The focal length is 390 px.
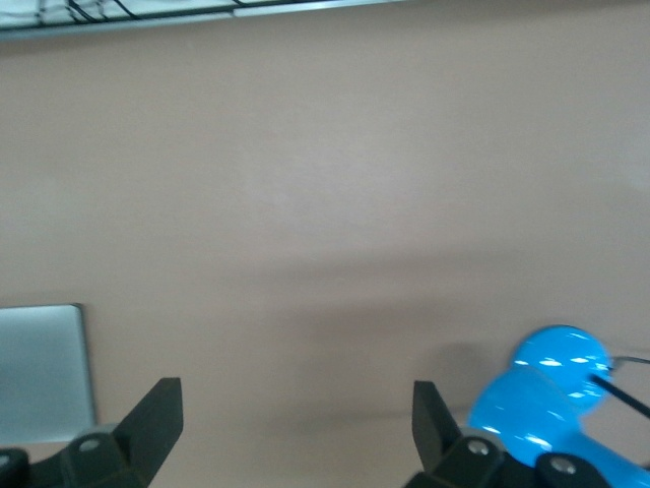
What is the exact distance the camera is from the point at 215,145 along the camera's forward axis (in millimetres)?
560

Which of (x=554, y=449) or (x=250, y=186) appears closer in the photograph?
(x=554, y=449)

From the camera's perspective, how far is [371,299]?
57.0 centimetres

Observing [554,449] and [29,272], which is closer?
[554,449]

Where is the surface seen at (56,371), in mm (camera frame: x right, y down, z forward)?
(-410, 190, 588)

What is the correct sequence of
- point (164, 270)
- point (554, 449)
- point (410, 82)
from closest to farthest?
point (554, 449) < point (410, 82) < point (164, 270)

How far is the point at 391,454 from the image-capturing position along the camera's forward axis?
589 millimetres

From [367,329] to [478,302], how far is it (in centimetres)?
16.6

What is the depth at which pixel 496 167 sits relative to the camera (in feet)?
1.798

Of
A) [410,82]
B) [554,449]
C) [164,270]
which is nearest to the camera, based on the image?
[554,449]

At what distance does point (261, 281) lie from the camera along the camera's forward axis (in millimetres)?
574

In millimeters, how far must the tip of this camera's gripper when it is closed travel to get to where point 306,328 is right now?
419

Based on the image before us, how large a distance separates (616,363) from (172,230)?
26.59 inches

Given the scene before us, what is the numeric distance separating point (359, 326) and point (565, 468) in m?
0.486

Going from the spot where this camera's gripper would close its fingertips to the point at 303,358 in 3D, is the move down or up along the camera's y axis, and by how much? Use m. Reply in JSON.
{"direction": "down", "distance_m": 0.107}

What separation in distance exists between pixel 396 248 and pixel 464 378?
8.57 inches

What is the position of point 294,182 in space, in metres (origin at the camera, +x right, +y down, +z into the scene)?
(-0.048, -0.090, 0.560)

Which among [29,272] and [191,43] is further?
[29,272]

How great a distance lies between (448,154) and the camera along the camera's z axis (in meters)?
0.549

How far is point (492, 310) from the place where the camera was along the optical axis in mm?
566

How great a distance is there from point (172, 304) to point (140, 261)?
0.078 m

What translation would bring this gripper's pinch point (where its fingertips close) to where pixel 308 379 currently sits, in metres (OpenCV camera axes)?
(-0.018, 0.140, 0.420)

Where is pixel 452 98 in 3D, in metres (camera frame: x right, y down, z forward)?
(0.173, -0.204, 0.542)

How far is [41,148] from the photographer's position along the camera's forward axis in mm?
570

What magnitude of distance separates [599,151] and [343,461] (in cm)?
58.0

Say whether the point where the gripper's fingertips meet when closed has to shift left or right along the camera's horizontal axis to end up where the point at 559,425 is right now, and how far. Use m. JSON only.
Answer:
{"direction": "right", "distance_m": 0.212}

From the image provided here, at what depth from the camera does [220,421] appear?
59.4 centimetres
